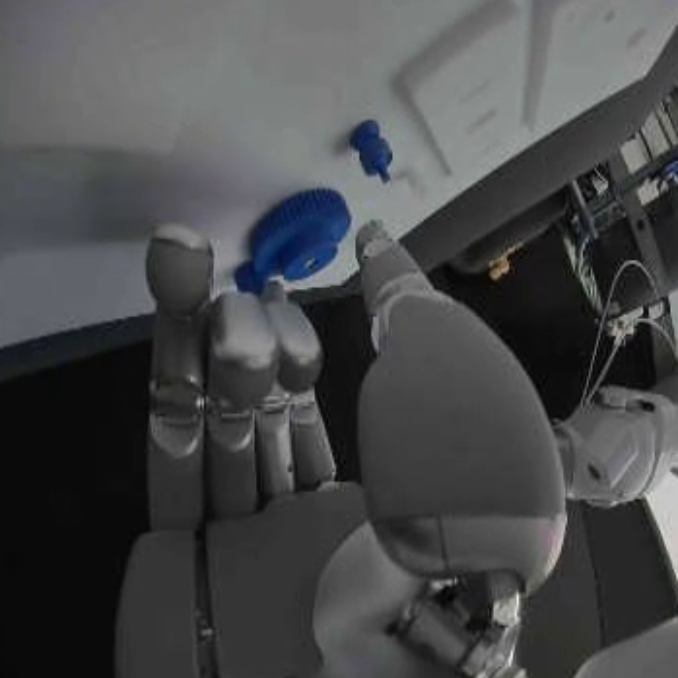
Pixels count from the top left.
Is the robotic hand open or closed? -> The robotic hand is open, with the thumb apart from the fingers.
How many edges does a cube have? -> A cube has twelve edges.
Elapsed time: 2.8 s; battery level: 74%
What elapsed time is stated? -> 2.8 s
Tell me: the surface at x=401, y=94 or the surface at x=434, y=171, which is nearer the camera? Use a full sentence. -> Comparing the surface at x=401, y=94 with the surface at x=434, y=171, the nearer to the camera is the surface at x=401, y=94.
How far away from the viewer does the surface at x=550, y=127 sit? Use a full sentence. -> The surface at x=550, y=127 lies at roughly 14.1 centimetres from the camera.
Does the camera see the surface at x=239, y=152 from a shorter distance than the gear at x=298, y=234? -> Yes.
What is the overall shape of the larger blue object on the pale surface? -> It is round.
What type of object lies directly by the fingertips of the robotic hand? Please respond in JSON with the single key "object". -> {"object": "gear"}
